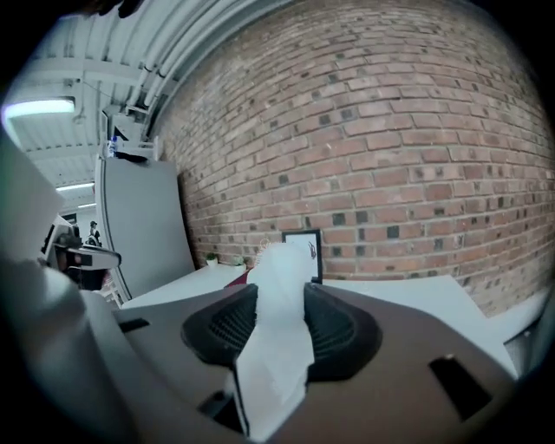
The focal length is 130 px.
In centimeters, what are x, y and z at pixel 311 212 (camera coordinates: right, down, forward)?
(11.3, -3.6, 47.5)

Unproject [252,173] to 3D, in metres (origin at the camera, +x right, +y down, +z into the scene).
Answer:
(-0.125, -0.220, 0.556)

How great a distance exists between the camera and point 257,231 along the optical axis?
1.990ft

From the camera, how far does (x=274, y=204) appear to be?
1.763ft

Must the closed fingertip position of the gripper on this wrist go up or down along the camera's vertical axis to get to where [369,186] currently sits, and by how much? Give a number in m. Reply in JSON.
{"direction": "up", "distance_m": 0.168}

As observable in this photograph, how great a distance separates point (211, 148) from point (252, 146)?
32.2 centimetres

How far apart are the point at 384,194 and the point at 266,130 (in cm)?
50.9

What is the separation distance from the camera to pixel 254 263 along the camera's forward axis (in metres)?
0.653

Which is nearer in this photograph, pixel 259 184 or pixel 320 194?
pixel 320 194

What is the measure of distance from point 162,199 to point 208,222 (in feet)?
1.203

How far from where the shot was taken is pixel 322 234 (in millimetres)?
470

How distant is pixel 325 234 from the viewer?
464 millimetres

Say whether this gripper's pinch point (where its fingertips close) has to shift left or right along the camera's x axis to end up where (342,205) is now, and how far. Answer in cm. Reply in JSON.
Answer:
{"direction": "right", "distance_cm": 21.6}

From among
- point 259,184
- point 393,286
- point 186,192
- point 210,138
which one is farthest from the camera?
point 186,192

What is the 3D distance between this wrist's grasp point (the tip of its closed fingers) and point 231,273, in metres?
0.640

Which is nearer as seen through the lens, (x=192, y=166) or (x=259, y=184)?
(x=259, y=184)

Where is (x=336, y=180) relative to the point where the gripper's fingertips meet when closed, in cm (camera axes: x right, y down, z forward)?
(19.2, -19.4, 30.7)

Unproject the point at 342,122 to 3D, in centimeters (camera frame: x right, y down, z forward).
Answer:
(20.9, -33.8, 35.8)

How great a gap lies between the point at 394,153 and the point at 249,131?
58.0 cm

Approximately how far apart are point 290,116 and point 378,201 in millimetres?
448

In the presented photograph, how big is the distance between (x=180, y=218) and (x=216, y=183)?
420 millimetres

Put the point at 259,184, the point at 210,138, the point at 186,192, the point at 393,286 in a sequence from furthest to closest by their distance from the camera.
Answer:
the point at 186,192, the point at 210,138, the point at 259,184, the point at 393,286

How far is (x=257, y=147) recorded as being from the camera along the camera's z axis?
52.3cm

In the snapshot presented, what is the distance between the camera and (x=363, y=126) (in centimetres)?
33.2

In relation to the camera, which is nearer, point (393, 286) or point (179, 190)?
point (393, 286)

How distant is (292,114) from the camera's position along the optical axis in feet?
1.398

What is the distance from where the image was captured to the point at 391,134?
298mm
